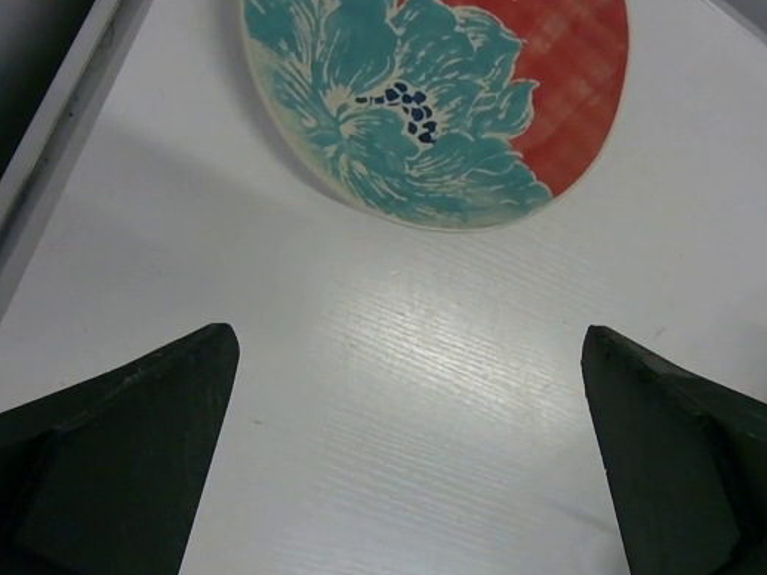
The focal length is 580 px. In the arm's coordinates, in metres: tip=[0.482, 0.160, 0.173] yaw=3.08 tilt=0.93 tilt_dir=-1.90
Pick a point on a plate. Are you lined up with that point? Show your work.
Plate: pixel (436, 54)
Where the gripper would land if it went straight down: (314, 302)
Gap right in the image ~ 0.063 m
Gap up in the image ~ 0.134 m
Image right, in the arm's axes = (cos(yaw), sin(yaw)) = (cos(3.08), sin(3.08)) = (-0.998, 0.062)
Image up, in the arm's axes = (-sin(yaw), cos(yaw)) = (-0.062, -0.998)
Move = gap right * image right + gap up * image up = 0.063 * (-0.998, 0.062) + 0.134 * (-0.062, -0.998) = (-0.071, -0.130) m
New position = tip + move = (0.482, 0.160) + (-0.071, -0.130) = (0.411, 0.030) m
Distance to move = sqrt((-0.071)**2 + (-0.130)**2) = 0.148 m
Lined up (within 0.02 m)? 0.148 >= 0.02, so no
